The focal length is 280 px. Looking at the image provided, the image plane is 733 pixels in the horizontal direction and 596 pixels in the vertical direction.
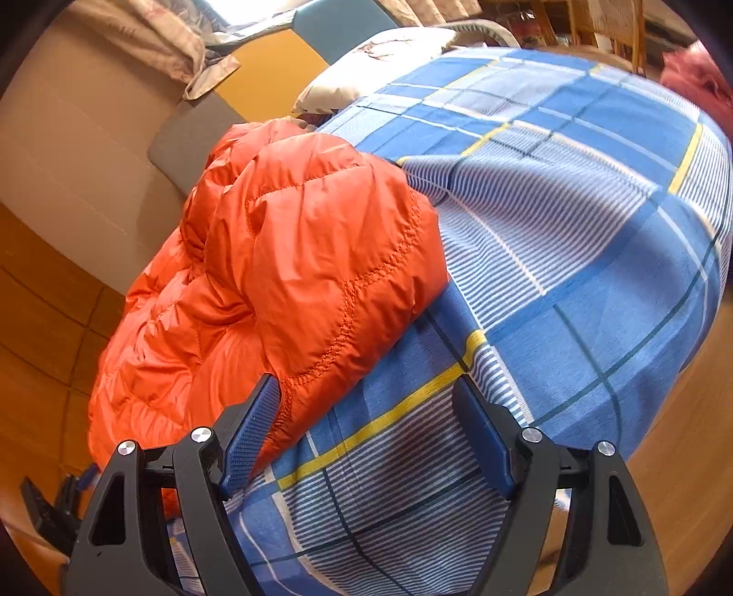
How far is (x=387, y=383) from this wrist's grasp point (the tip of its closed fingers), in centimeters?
1.8

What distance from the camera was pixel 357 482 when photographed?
12.5cm

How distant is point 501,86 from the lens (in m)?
0.227

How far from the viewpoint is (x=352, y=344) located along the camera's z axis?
11.8 centimetres

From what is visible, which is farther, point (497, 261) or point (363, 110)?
point (363, 110)

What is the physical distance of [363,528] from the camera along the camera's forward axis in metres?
0.111

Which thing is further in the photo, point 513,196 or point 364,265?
point 513,196

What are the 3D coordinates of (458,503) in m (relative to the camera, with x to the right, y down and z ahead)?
(0.040, 0.086, 0.097)

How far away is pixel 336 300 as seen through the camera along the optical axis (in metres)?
0.117

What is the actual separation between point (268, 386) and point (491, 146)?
23.0 cm

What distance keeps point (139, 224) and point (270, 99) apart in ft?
3.234

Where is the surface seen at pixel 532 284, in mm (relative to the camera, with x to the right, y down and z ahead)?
(81, -11, 122)

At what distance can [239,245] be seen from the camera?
0.446 feet

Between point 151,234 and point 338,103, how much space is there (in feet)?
4.116

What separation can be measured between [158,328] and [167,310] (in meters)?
0.015

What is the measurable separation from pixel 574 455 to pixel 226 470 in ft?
0.346

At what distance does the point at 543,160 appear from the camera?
15.3 cm

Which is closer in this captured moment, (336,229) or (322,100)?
(336,229)

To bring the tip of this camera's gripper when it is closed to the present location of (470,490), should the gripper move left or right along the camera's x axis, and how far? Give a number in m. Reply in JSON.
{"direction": "right", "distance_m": 0.043}

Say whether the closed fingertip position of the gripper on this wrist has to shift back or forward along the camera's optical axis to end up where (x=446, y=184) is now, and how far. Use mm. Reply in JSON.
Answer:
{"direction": "forward", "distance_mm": 52}

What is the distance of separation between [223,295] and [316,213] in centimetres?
7.7

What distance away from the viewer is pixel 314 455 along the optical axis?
14.4 centimetres

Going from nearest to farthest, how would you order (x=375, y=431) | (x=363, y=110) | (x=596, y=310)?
(x=596, y=310) → (x=375, y=431) → (x=363, y=110)

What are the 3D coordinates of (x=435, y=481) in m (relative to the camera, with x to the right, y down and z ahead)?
(0.031, 0.079, 0.108)

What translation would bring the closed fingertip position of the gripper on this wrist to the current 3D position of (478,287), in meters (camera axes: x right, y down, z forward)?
(0.056, -0.046, 0.009)

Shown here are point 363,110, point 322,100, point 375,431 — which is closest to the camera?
point 375,431

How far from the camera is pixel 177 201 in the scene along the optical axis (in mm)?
1135
